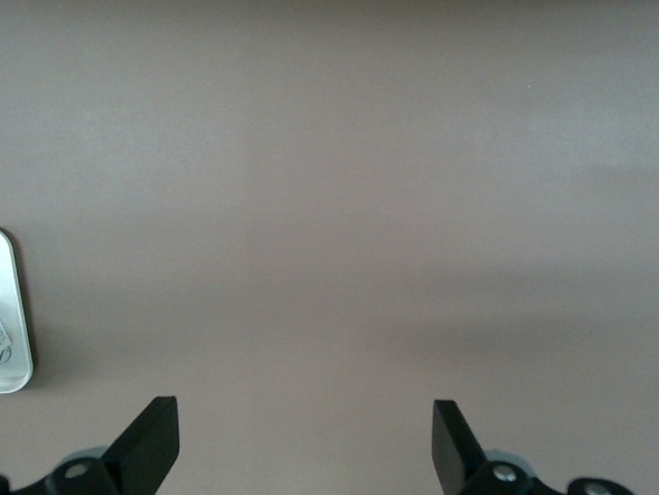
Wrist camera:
So how far is the table near <303, 435> from pixel <148, 83>? Roughly is fine. Tell me briefly.
I get 50cm.
what's the real distance pixel <413, 374> to pixel <128, 215>
Roughly is fine. Tell me briefly.
The distance is about 43cm.
please estimate depth for pixel <235, 287>
Roughly is fine. Tell me briefly.
That's 56cm.
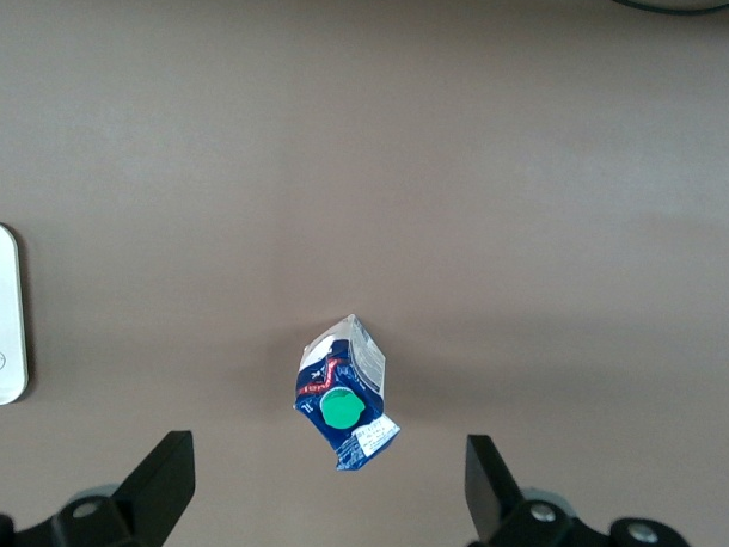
So how far is the milk near <344, 393> from pixel <263, 25>? Roughly is fine. Tell me briefly.
I get 41cm.
what's the real distance pixel <74, 115> to pixel <244, 134>
Roughly is fine. Tell me briefly.
The distance is about 19cm.
please estimate depth for the milk near <344, 393>
Roughly is fine. Tell me briefly.
That's 37cm.
